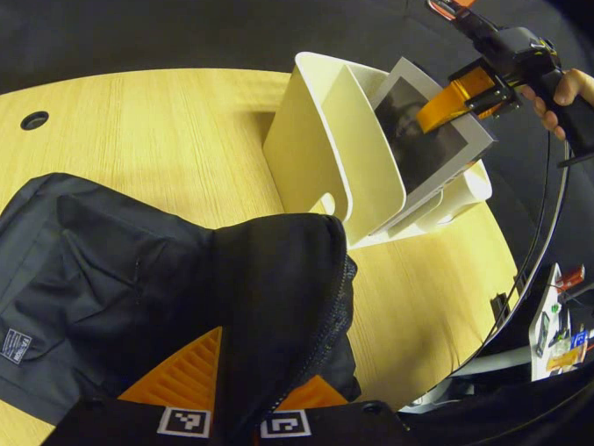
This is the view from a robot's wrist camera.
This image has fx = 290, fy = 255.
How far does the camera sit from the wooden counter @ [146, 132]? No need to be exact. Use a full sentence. Judging by eye, the wooden counter @ [146, 132] is 38 cm from the camera.
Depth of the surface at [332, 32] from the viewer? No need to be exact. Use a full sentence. The camera is separated from the surface at [332, 32] by 47 cm.
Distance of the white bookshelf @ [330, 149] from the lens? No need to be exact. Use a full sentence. From the lens, the white bookshelf @ [330, 149] is about 29 cm away.
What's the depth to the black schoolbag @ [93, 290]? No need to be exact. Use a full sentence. Looking through the camera, the black schoolbag @ [93, 290] is about 22 cm away.
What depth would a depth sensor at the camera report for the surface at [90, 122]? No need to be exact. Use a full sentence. The surface at [90, 122] lies at roughly 35 cm from the camera.
